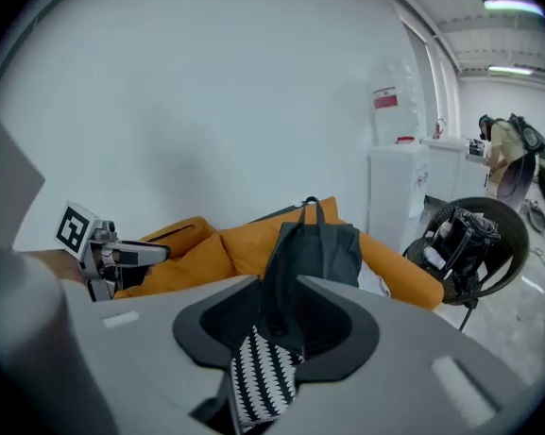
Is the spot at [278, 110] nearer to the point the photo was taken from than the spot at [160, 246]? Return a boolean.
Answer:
False
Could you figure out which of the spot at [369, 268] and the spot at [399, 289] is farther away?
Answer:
That would be the spot at [369, 268].
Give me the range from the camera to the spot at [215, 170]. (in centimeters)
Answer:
Around 56.6 cm.
